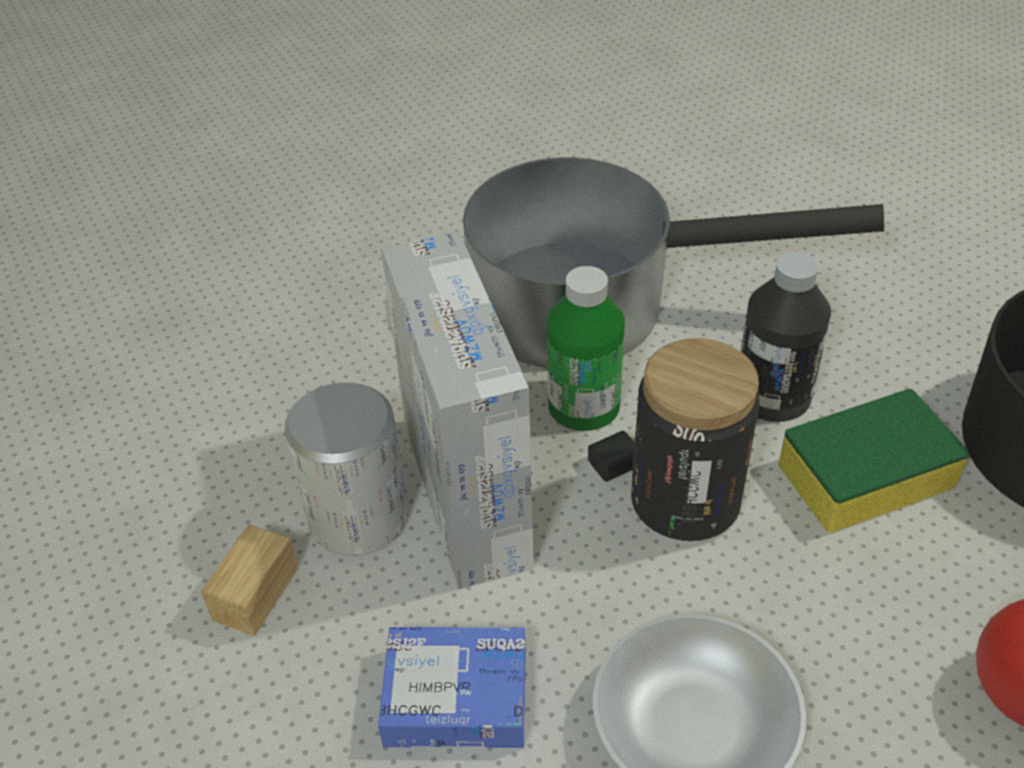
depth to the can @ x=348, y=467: 764 mm
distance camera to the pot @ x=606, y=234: 1054 mm
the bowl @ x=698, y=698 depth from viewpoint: 745 mm
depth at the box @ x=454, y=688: 728 mm
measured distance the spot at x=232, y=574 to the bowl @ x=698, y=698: 319 mm
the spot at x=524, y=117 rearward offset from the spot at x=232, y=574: 446 mm
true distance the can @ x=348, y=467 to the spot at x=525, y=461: 119 mm
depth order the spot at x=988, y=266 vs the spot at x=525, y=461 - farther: the spot at x=988, y=266
